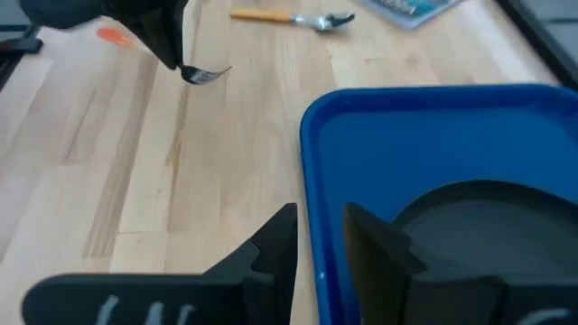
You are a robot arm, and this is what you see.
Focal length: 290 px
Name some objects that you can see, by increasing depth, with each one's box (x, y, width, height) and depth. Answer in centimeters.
- black plate: [392, 181, 186, 93]; 27.1 cm
- blue tray: [301, 85, 277, 240]; 32.2 cm
- spoon with wooden handle: [229, 9, 126, 23]; 42.6 cm

